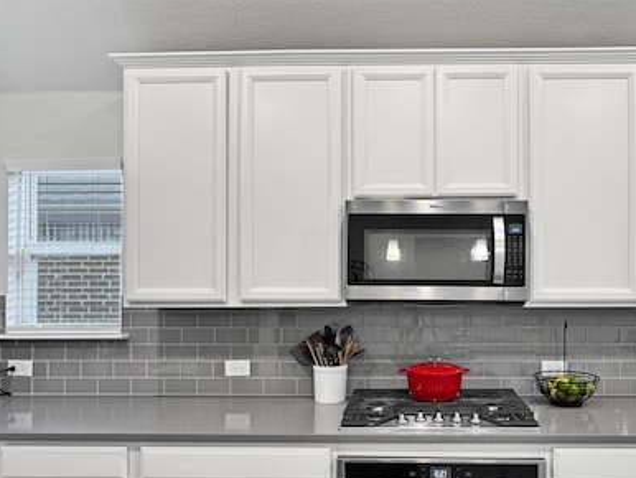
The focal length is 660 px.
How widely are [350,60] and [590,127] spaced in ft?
3.57

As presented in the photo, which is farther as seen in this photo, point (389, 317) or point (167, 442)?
point (389, 317)

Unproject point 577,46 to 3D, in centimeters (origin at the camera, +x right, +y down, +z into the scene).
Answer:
(120, -89, 298)

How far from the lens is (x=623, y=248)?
271 cm

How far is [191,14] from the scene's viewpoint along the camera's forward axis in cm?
305

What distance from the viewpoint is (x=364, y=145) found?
2887 mm

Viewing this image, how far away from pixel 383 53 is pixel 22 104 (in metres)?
1.89

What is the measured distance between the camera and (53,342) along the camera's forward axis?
3441 mm

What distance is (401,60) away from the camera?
2.90 metres

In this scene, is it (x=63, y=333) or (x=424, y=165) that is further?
(x=63, y=333)

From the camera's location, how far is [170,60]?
3.02 meters

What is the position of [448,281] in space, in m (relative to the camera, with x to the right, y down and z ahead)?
(0.56, 0.18, 2.77)

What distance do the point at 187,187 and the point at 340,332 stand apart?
3.25ft

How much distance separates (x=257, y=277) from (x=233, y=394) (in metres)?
0.73

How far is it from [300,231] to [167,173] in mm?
640

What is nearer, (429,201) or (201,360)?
(429,201)

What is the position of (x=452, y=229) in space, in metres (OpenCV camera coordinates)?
(0.58, -0.04, 2.78)

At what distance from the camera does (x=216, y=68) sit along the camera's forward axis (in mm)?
3006

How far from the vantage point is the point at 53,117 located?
353 cm

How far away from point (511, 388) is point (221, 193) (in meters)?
1.66

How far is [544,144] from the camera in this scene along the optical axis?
9.11 ft
